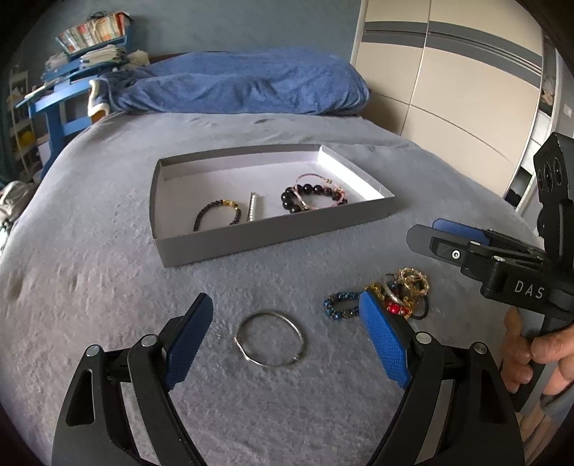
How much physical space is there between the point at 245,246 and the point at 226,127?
493mm

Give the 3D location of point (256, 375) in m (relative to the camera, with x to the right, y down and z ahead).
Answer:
(-0.020, 0.092, 0.126)

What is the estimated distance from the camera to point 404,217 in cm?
30.6

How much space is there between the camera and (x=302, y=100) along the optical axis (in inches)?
35.47

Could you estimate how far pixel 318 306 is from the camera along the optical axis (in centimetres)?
17.4

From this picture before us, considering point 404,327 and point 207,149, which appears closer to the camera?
point 404,327

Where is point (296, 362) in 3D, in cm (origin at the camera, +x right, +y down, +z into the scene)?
(0.7, 8.7, 13.6)

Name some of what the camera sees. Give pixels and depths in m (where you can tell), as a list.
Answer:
- blue bead bracelet [340, 305]
- blue blanket [233, 85]: 0.799 m
- black bead bracelet [304, 196]
- silver bangle [270, 337]
- silver bar [252, 208]: 0.261 m
- dark bead bracelet [217, 214]

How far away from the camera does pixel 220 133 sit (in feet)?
1.660

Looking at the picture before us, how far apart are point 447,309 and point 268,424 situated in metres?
0.200

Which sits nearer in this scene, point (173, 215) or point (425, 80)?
point (173, 215)

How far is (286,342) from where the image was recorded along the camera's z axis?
0.484 ft

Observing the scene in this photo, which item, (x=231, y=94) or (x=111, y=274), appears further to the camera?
(x=231, y=94)

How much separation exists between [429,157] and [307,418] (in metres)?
0.842

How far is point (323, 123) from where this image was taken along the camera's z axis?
76.6 cm

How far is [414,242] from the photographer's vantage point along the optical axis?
0.129 m

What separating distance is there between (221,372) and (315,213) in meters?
0.164

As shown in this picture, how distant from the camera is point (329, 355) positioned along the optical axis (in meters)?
0.142
